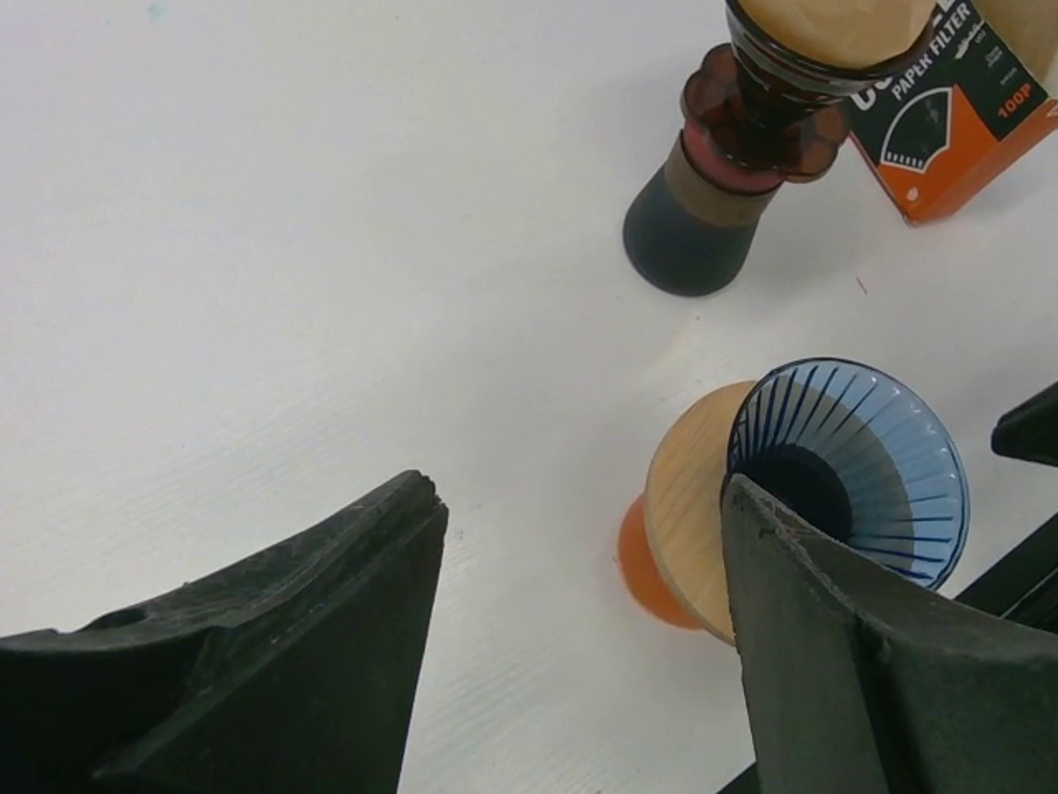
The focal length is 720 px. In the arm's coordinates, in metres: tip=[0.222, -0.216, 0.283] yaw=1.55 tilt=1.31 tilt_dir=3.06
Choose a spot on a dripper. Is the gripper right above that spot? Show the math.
Dripper: pixel (858, 455)
Going straight down, the gripper lands at: (491, 628)
Error right in the image ≈ 0.138 m
Error up in the image ≈ 0.056 m
Image right, in the arm's axes = (cos(yaw), sin(yaw)) = (cos(1.55), sin(1.55)) = (0.021, 1.000)
Image up, in the arm's axes = (-sin(yaw), cos(yaw)) = (-1.000, 0.021)
Move = error right × image right + error up × image up = 0.138 × (0.021, 1.000) + 0.056 × (-1.000, 0.021) = (-0.053, 0.139) m
Goal = tip + move = (0.222, -0.216) + (-0.053, 0.139) = (0.169, -0.077) m
Distance to move = √((-0.053)² + 0.139²) = 0.149 m
Lined up (within 0.02 m)? 0.149 ≥ 0.02, so no
